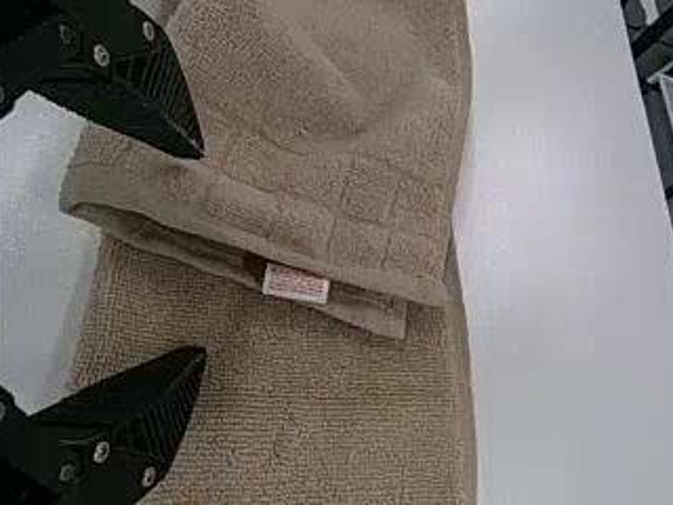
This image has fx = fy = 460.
[request] Give the depth of the point at (123, 352) relative to the camera. Tell me briefly.
[reply] Depth: 17.8 centimeters.
[request] Estimate how far from the lens the point at (619, 426) is. Answer in a sentence.
[reply] It's about 23.5 centimeters away.
[request] At what distance from the camera does the point at (213, 312) appear? Tell me briefly.
[reply] Somewhere near 19.5 centimeters.
[request] Quick one: the point at (314, 442) nearer the lens than the point at (266, 89)?
[reply] yes
